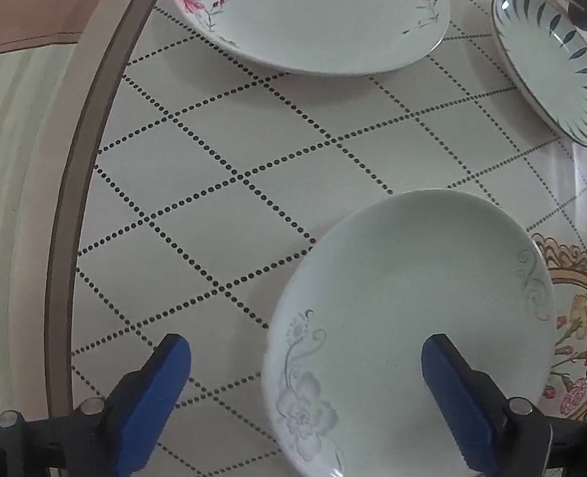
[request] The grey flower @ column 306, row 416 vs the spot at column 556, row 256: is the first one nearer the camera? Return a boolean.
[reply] true
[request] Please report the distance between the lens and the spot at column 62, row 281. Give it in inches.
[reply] 6.4in
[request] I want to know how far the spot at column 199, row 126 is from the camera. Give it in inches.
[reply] 7.1in
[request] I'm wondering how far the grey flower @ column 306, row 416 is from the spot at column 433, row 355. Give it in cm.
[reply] 10.5cm
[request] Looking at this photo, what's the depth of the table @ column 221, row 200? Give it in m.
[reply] 0.178m
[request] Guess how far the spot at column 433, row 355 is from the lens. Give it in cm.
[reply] 9.2cm
